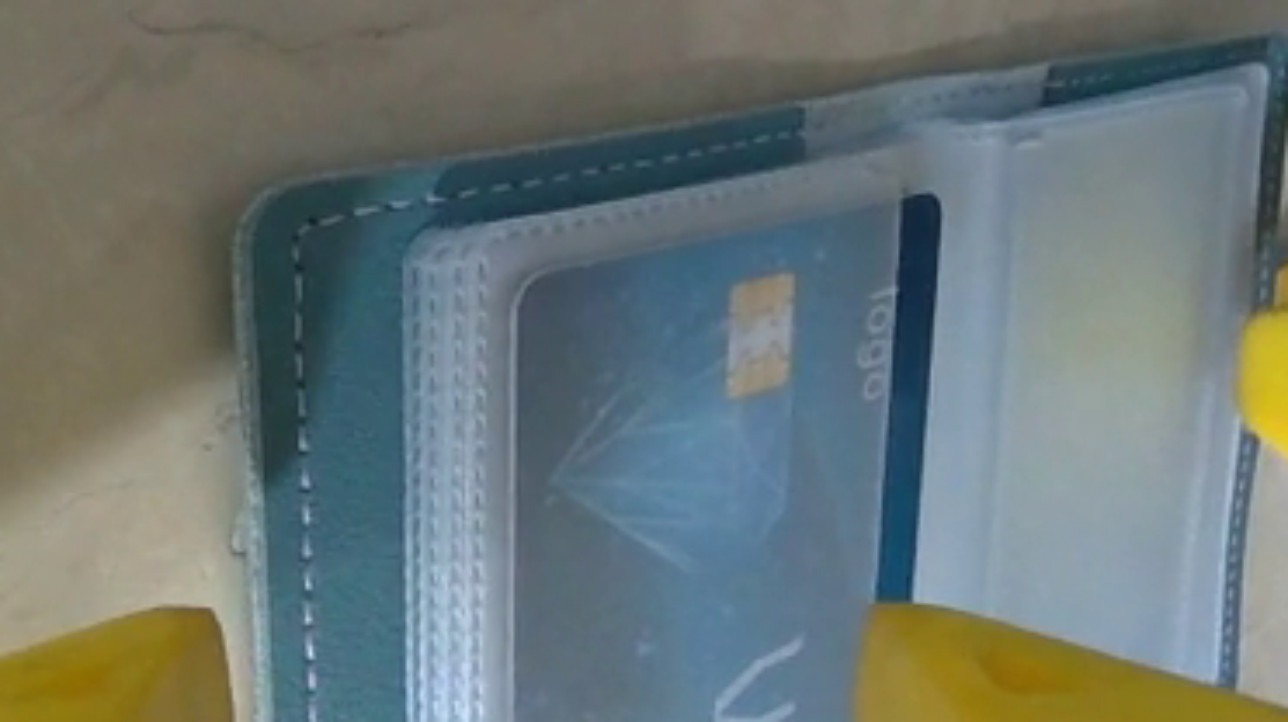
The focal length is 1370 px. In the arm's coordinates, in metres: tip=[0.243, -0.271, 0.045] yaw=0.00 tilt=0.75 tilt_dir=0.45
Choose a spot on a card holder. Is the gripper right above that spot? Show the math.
Card holder: at (345, 473)
Spot straight below the gripper: (382, 584)
Error right in the image ≈ -0.002 m
Error up in the image ≈ 0.010 m
Image right, in the arm's axes = (cos(yaw), sin(yaw)) = (cos(0.00), sin(0.00)) = (1.000, 0.000)
Image up, in the arm's axes = (-sin(yaw), cos(yaw)) = (0.000, 1.000)
Move = error right · image right + error up · image up = -0.002 · (1.000, 0.000) + 0.010 · (0.000, 1.000) = (-0.002, 0.010) m
New position = tip + move = (0.243, -0.271) + (-0.002, 0.010) = (0.241, -0.261) m
Length of the move = √((-0.002)² + 0.010²) = 0.010 m
Lined up (within 0.02 m)? 0.010 < 0.02, so yes
